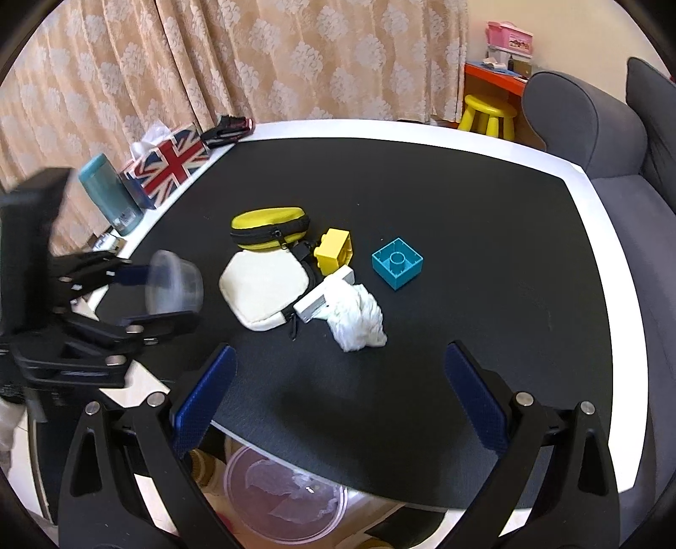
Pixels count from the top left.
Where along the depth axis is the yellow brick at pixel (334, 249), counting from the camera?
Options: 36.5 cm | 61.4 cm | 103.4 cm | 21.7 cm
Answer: 21.7 cm
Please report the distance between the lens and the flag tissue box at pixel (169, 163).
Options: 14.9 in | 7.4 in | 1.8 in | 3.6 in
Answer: 14.9 in
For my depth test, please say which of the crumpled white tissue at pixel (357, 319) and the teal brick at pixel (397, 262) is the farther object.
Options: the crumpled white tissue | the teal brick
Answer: the teal brick
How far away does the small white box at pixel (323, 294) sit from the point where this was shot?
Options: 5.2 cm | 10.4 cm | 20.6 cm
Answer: 20.6 cm
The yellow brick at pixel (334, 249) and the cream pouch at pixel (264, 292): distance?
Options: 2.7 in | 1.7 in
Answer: 2.7 in
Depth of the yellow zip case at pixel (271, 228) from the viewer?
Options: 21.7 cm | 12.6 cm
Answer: 21.7 cm
